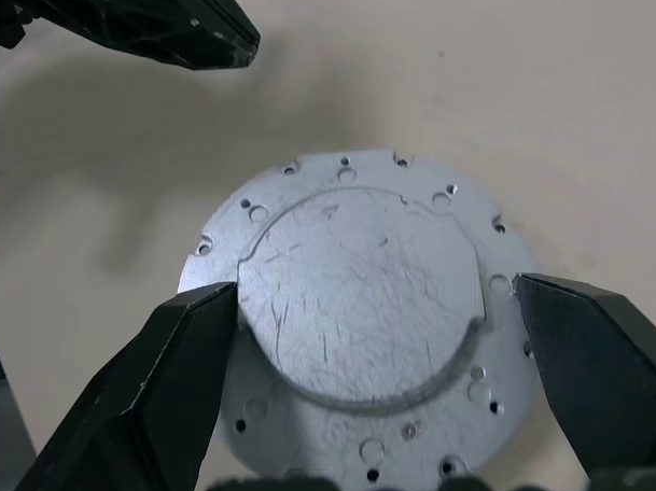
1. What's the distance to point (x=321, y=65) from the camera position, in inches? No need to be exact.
7
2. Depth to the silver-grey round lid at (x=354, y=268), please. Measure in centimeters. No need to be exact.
10
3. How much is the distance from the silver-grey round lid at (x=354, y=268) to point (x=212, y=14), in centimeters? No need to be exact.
8
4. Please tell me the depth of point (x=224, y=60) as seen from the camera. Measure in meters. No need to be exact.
0.12
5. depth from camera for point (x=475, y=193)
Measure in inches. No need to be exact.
4
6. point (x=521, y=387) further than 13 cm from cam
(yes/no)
No
